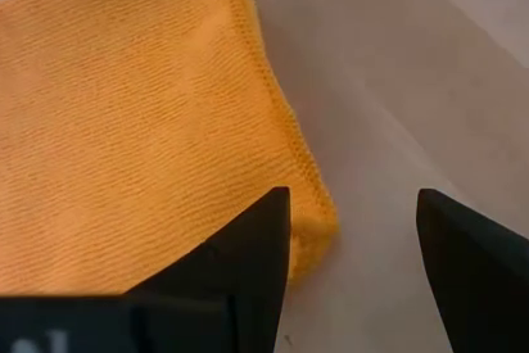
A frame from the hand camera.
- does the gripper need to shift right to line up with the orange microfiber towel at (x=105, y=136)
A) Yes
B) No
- B
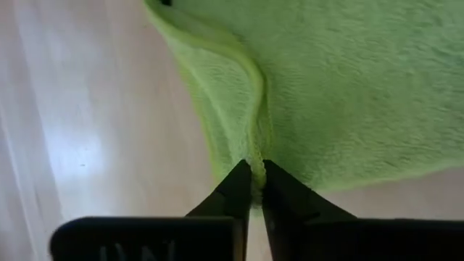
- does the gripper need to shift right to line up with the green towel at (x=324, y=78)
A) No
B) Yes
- B
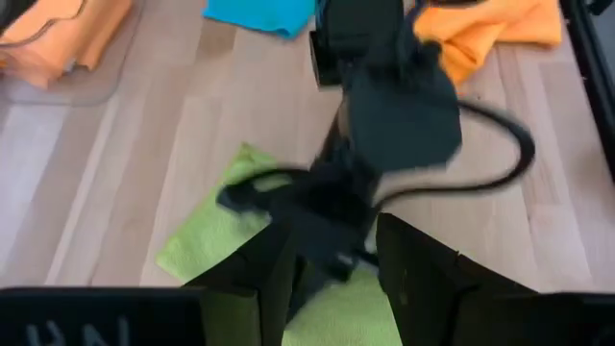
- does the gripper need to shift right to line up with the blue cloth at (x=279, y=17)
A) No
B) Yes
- A
